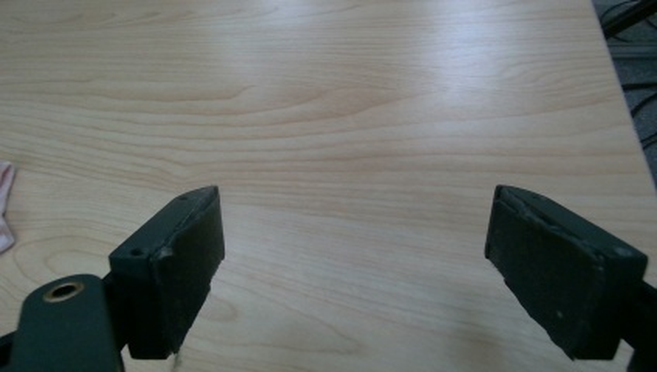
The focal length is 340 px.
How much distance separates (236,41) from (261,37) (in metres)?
0.020

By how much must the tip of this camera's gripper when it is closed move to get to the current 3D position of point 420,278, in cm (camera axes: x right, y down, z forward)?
(2.6, 2.8, 1.4)

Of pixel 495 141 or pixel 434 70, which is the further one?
pixel 434 70

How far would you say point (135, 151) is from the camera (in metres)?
0.195

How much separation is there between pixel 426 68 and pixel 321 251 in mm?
127

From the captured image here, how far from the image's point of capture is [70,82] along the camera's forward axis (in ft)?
0.832

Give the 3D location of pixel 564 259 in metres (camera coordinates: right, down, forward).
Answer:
(0.048, 0.015, 0.068)

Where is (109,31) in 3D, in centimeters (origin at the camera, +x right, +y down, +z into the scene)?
(-19.3, -13.6, 29.6)

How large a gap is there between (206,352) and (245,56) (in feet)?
0.622

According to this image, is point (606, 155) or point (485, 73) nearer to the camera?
point (606, 155)

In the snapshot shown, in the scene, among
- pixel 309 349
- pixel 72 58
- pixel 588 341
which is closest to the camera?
pixel 588 341

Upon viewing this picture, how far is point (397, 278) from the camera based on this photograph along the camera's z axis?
12.8 centimetres

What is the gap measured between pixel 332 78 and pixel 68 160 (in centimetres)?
16.6

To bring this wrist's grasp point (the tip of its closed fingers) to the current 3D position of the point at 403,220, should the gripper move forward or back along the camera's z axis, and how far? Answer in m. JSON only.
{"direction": "forward", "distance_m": 0.029}

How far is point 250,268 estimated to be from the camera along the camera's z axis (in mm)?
140

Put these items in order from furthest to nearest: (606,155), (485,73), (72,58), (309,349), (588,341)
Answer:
(72,58)
(485,73)
(606,155)
(309,349)
(588,341)

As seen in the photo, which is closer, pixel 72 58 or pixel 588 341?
pixel 588 341

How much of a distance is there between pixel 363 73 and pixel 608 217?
14.0 cm

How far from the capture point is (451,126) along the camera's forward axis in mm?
168

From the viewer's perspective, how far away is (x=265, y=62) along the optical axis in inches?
8.95

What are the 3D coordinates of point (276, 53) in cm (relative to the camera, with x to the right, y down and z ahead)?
(-3.5, -9.1, 23.2)

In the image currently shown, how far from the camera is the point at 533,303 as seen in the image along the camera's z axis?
0.078 m

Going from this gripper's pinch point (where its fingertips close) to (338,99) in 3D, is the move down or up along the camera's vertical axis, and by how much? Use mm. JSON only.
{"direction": "up", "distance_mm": 56}

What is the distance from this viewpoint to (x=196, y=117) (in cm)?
20.5

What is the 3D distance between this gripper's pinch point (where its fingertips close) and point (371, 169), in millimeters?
51

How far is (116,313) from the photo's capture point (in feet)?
0.211

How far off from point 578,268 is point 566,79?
0.497 ft
